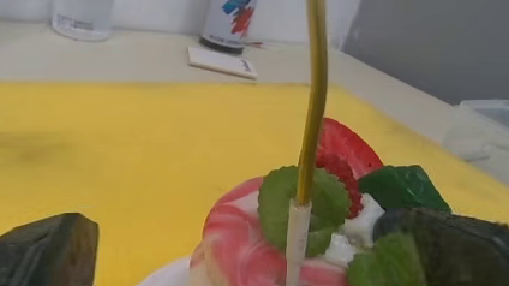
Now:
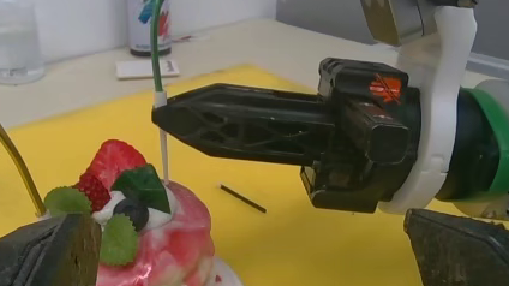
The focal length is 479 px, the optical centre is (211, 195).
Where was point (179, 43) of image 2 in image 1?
[250, 47]
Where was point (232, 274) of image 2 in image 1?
out of view
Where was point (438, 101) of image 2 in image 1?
out of view
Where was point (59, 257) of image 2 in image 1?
on the gripper
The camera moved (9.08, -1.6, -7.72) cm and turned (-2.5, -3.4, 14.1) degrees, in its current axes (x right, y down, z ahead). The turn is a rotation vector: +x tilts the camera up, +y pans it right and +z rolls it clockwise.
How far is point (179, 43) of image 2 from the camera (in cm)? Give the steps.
In image 1: (250, 47)
Lens distortion: small
Corrected for the turn = (250, 47) rotated by (2.5, 3.4, -14.1) degrees = (239, 15)
Disparity in x = 239 − 179 = 60 px
Pixels from centre = 239 − 211 = 28 px
Depth = (focal length × move right − pixels from centre × move ahead) / disparity = (479 × 9.08 − 28 × (-7.72)) / 60 = (4349.32 − (-216.16)) / 60 = 4565.48 / 60 = 76.1 cm
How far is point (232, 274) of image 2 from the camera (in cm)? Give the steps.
In image 1: out of view, so can't triangulate
Depth ≈ 26.0 cm
